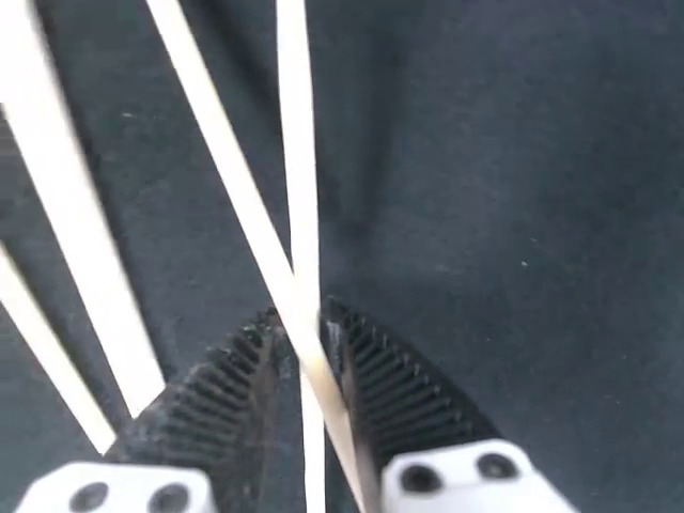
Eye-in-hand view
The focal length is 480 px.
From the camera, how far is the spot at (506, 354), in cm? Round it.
~16 centimeters

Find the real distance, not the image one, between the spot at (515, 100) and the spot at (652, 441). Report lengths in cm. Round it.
~14 centimeters

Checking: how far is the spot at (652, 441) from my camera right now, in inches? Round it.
~7 inches

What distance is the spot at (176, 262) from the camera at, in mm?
~137 millimeters

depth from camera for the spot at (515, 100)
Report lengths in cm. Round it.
~13 centimeters

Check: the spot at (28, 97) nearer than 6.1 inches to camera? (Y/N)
Y

